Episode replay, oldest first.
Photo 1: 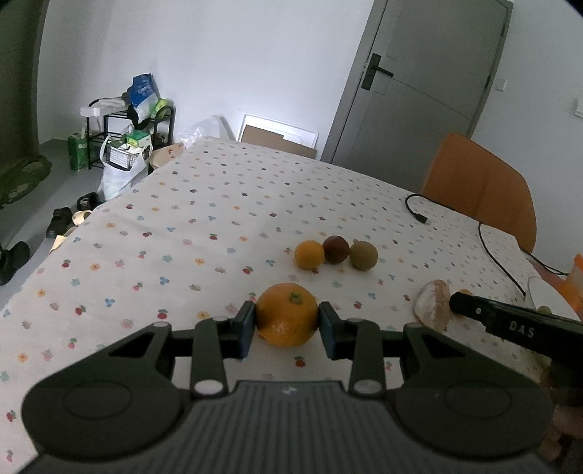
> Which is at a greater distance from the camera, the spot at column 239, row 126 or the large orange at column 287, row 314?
The spot at column 239, row 126
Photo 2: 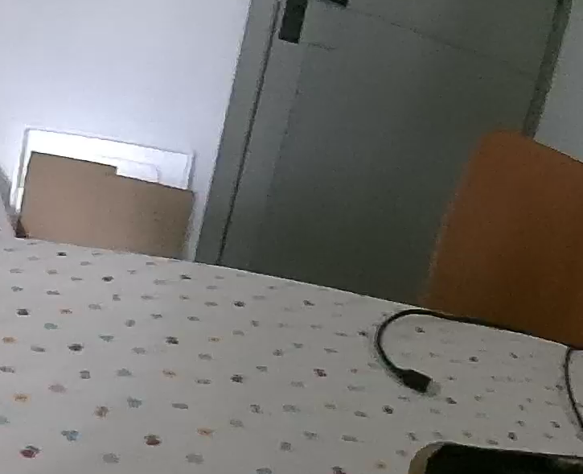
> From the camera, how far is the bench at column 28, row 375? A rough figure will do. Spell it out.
Twenty-seven centimetres
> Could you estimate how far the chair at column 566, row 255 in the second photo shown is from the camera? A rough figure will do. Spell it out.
Seventy-four centimetres
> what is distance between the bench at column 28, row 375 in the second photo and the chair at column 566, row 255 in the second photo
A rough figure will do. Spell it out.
Sixty-eight centimetres
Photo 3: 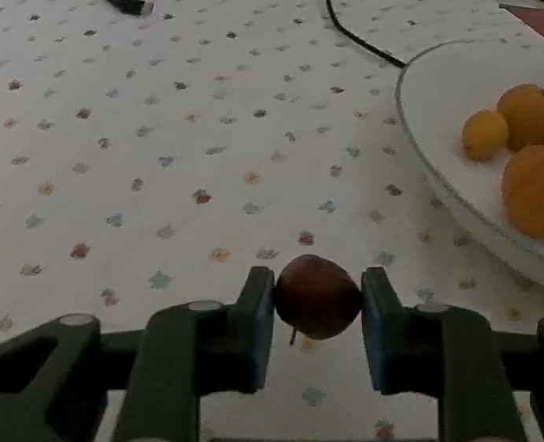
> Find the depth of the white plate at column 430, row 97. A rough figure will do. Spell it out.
Twenty-nine centimetres
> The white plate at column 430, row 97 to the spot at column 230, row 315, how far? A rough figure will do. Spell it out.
Twenty-one centimetres
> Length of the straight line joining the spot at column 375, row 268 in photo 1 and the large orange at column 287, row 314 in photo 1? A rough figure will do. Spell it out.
Fifteen centimetres
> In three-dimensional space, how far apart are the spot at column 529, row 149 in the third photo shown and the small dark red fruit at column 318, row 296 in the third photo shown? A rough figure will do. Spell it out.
Fifteen centimetres
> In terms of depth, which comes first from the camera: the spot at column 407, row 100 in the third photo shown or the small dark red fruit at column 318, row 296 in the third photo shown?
The small dark red fruit at column 318, row 296 in the third photo shown
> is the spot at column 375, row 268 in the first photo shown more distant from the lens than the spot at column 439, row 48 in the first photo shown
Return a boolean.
False
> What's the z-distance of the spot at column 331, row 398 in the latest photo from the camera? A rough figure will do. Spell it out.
Nineteen centimetres
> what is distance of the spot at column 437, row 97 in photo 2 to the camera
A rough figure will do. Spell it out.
One hundred sixty-eight centimetres
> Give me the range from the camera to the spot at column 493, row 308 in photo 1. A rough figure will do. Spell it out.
Fifteen centimetres
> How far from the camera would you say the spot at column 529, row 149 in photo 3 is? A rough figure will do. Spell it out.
Twenty-five centimetres
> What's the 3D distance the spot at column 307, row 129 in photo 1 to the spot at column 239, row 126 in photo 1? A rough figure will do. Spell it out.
Forty-four centimetres
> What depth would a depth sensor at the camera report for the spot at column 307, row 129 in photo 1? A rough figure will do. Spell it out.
One hundred fifty-eight centimetres
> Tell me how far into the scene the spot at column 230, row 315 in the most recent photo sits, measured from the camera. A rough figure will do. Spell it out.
Twelve centimetres
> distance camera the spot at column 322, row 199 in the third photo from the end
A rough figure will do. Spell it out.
Thirty-four centimetres
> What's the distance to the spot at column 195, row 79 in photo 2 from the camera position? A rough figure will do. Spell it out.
One hundred fifty-eight centimetres
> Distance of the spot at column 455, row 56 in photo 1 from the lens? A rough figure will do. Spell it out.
One hundred fourteen centimetres
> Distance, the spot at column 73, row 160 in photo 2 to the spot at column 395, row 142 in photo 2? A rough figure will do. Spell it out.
Eighty-nine centimetres
